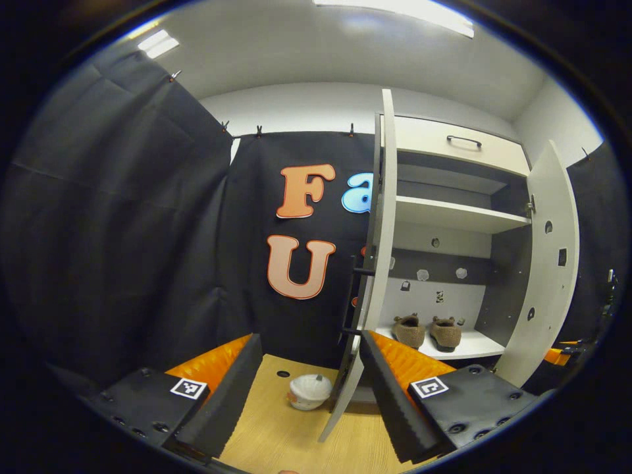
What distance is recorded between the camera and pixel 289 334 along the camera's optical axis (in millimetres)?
923

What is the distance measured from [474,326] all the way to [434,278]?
1.068 ft

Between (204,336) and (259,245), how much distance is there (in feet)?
1.932

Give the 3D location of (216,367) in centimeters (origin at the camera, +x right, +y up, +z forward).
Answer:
(-5.4, -8.2, 8.6)

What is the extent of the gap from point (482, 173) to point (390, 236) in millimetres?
610

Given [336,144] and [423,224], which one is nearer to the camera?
[423,224]

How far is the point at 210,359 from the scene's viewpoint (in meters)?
0.092

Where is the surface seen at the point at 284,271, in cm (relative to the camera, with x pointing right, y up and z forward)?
(-14.5, -18.3, 96.2)

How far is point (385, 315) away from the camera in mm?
724

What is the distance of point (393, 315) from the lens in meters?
0.716

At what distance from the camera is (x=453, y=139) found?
503 mm

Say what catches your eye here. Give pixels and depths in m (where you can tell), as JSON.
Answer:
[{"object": "shoe cabinet", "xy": [455, 141], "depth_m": 0.500}, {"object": "bottom shelf", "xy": [475, 343]}]

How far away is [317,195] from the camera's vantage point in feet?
3.315

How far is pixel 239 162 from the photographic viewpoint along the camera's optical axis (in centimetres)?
110.7

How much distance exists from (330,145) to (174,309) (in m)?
1.209

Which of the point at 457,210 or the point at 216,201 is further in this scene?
the point at 216,201

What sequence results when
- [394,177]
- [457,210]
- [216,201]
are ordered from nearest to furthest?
[394,177] < [457,210] < [216,201]

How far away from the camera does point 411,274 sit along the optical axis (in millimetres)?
728
